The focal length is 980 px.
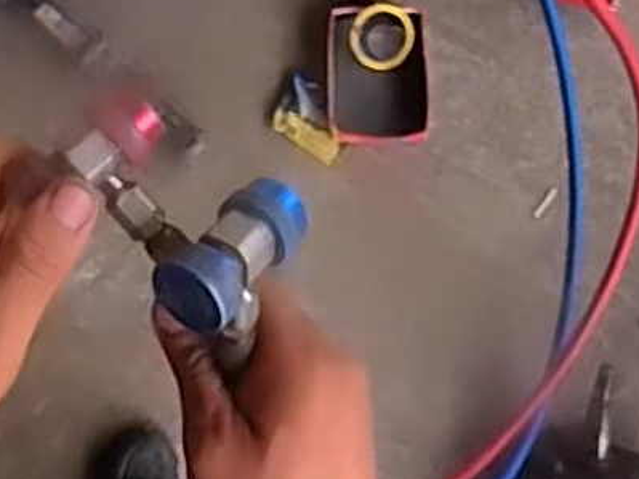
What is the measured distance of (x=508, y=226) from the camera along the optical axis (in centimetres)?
141.4

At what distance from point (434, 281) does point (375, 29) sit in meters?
0.380

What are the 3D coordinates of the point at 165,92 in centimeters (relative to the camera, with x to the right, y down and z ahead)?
(-22.6, -21.9, 142.9)

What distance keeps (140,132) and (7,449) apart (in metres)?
1.129

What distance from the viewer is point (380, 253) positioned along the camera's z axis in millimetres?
1419

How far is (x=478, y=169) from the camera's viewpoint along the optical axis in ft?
4.722

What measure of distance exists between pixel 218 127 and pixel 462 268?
41.3 cm

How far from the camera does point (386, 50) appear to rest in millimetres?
1425

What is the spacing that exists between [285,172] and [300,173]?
0.022 metres

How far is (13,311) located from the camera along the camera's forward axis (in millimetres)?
325

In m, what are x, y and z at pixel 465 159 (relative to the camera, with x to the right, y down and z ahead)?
(0.217, -0.121, 1.442)

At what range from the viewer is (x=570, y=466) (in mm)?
1262

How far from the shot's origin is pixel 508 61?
1.472 meters

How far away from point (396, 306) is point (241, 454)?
3.460 ft

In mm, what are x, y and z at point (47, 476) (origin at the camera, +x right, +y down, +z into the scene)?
(-366, 315, 1360)

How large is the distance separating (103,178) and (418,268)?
3.578 ft

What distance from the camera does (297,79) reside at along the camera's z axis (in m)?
1.437

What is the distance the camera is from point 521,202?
1.421 m
